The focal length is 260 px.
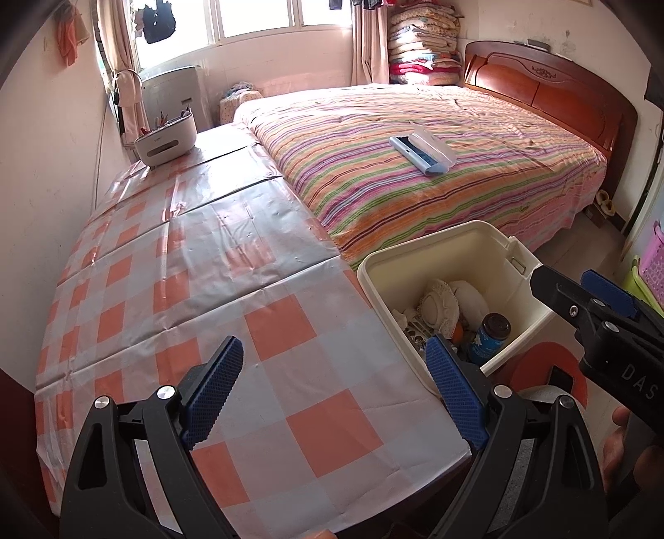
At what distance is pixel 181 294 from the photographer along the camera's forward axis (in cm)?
27.0

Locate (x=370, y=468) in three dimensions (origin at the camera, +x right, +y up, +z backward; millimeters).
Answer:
(27, -143, -146)

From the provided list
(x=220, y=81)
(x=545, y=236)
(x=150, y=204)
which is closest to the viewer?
(x=150, y=204)

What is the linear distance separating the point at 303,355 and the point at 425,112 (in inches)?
36.07

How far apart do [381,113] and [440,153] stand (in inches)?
16.74

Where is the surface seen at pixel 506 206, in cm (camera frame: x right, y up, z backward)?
(39.4, 15.2, -47.2)

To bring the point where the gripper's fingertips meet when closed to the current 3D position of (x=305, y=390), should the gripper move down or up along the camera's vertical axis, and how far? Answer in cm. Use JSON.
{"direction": "down", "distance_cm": 6.1}

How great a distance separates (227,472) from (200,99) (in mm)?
2217

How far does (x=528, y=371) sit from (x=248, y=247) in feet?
1.743

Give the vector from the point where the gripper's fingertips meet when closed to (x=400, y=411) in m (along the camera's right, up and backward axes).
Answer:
(0.053, -0.073, -0.044)

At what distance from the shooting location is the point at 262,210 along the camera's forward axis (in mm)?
372

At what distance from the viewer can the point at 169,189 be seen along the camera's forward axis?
1.581 ft

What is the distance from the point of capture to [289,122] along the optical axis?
2.344 ft

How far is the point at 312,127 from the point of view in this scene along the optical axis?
0.644m

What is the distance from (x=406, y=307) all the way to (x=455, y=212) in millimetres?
185

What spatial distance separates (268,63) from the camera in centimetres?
185.0

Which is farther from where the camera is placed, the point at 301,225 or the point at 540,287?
the point at 301,225

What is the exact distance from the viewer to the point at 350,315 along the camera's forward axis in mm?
240

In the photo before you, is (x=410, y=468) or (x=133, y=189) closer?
(x=410, y=468)

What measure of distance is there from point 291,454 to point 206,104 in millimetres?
2406

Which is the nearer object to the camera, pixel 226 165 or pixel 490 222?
pixel 490 222

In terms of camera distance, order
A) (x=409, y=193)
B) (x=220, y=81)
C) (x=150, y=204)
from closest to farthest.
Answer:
(x=409, y=193), (x=150, y=204), (x=220, y=81)

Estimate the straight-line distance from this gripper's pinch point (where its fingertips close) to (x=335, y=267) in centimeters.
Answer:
15.6

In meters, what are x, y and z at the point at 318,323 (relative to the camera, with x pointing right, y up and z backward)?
(-0.014, -0.047, -0.236)

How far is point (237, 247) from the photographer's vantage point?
318 millimetres

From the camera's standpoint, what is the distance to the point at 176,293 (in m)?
0.272

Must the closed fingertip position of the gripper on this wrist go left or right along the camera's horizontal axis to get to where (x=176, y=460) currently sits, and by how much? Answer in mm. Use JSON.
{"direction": "left", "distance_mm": 38}
